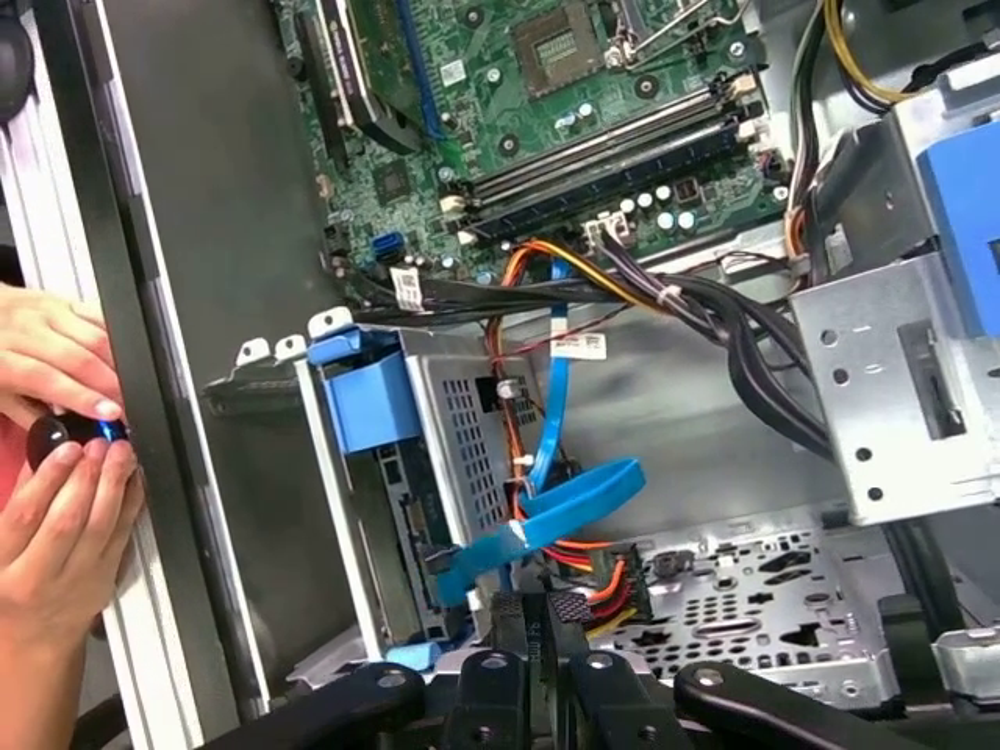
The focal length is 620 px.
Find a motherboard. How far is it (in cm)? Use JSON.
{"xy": [477, 125], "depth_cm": 33.9}
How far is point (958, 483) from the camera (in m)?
0.146
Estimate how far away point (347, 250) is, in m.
0.365
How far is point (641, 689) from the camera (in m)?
0.101
